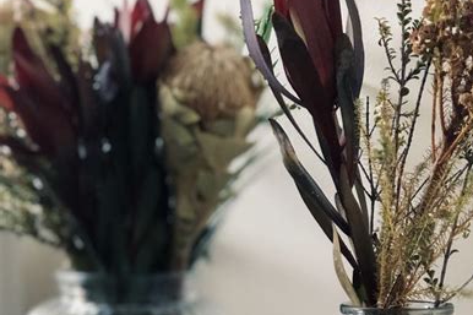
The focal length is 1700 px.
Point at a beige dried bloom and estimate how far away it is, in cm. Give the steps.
Pixel: (212, 80)
Opposite edges: (168, 64), (257, 98)
Span in the image = √((257 − 168)² + (98 − 64)²) = 95 px
Actual span ≈ 7.2 cm
Depth = focal length × actual span / span in the image = 1700 × 7.2 / 95 = 128.8 cm
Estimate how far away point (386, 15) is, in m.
1.089
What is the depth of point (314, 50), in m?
1.061
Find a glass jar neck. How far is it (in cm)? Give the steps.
Pixel: (125, 287)
Opposite edges: (58, 286), (192, 288)
Span in the image = √((192 − 58)² + (288 − 286)²) = 134 px
Actual span ≈ 10.7 cm
Depth = focal length × actual span / span in the image = 1700 × 10.7 / 134 = 135.7 cm
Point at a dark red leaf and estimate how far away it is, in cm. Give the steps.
Pixel: (308, 87)
Opposite edges: (277, 14), (337, 170)
Span in the image = √((337 − 277)² + (170 − 14)²) = 167 px
Actual span ≈ 10.5 cm
Depth = focal length × actual span / span in the image = 1700 × 10.5 / 167 = 106.9 cm
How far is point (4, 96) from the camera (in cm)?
127.7
